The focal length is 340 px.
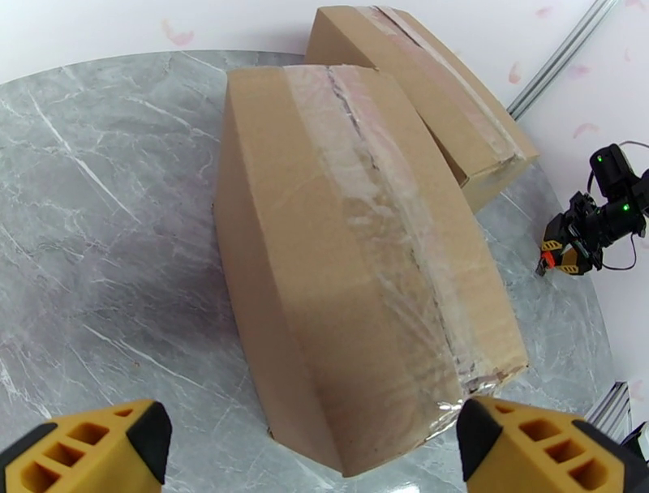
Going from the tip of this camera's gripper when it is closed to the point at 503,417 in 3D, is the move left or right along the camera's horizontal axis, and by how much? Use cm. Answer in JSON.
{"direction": "right", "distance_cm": 4.7}

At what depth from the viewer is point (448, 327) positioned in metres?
0.150

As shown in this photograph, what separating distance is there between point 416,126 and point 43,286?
0.346m

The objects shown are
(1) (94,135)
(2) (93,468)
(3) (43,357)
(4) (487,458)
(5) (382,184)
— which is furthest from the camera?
(1) (94,135)

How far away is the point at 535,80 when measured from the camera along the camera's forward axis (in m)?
0.622

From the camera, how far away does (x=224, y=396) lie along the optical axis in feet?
0.844

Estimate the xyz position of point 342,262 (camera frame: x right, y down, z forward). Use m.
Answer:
(0.011, 0.004, 0.151)

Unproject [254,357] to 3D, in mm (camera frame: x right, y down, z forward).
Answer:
(-46, 76, 237)

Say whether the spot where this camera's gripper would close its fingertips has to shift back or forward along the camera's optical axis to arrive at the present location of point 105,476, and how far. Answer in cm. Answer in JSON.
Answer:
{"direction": "back", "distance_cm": 4.0}

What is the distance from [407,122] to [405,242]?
3.87 inches

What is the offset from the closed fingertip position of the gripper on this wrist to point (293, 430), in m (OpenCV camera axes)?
(-0.016, 0.053, 0.086)

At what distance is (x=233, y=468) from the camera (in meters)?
0.232

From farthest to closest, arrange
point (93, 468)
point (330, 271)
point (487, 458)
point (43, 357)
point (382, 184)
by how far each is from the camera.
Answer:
point (43, 357) → point (382, 184) → point (330, 271) → point (487, 458) → point (93, 468)

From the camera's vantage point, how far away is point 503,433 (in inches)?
2.57

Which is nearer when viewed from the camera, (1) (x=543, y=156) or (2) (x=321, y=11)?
(2) (x=321, y=11)

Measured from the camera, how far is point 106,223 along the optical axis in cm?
28.5

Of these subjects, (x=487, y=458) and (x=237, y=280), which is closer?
(x=487, y=458)

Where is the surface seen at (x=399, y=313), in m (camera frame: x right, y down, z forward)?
(0.036, 0.027, 0.147)

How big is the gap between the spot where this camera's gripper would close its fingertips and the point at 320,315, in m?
0.055

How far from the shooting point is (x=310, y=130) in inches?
7.12

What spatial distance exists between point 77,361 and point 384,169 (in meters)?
0.283

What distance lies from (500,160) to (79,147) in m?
0.429

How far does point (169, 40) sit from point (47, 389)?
0.482m

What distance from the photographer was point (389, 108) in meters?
0.213

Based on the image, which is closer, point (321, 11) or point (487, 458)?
point (487, 458)

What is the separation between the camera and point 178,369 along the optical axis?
25.4cm

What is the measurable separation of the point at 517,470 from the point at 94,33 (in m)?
0.595
